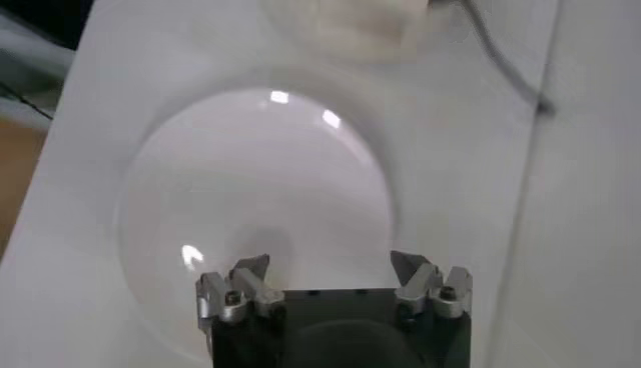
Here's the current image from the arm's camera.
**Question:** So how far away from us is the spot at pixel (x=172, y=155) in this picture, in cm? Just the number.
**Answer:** 37.6

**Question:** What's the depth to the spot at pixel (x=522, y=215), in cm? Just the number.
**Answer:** 45.4

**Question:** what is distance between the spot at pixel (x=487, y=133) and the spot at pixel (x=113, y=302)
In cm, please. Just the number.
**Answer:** 51.8

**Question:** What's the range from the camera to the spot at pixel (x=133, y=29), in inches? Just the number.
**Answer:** 15.5

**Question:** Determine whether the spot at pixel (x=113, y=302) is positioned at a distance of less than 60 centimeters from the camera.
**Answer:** yes

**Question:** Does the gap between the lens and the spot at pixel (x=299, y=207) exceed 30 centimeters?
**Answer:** yes

